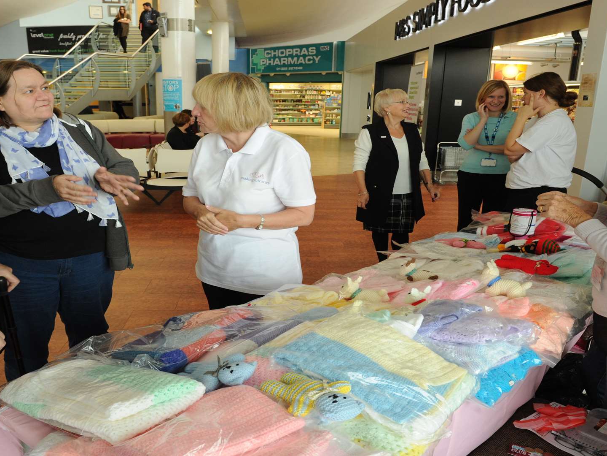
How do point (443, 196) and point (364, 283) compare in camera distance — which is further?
point (443, 196)

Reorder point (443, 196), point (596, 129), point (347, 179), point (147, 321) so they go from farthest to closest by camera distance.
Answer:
point (347, 179) → point (443, 196) → point (596, 129) → point (147, 321)

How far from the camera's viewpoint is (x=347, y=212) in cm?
708

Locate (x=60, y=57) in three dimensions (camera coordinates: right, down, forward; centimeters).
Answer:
(-713, -501, 1544)

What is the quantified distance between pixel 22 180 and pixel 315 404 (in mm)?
1465

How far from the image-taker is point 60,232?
77.9 inches

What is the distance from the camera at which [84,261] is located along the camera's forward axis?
2.07m

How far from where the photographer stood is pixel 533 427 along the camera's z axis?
1.54 meters

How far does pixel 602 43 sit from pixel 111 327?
4852 mm

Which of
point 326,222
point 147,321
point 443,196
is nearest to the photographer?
point 147,321

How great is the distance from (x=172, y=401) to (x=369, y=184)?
113 inches

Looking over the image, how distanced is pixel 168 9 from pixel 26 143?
8.24 meters

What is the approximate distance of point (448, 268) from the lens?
203 centimetres

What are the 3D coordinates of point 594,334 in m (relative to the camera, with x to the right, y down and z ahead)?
(0.94, 0.34, 1.59)

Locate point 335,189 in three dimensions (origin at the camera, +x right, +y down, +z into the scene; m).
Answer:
(0.56, -0.67, 8.87)

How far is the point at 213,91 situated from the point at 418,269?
1053 mm

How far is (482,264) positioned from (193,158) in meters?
1.27

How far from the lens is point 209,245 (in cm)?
212

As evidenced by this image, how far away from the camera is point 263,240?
2.04 meters

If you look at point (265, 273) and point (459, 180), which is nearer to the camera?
point (265, 273)

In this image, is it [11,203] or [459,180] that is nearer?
[11,203]

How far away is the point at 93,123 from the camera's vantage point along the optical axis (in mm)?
12705

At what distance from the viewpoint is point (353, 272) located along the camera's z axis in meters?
2.09
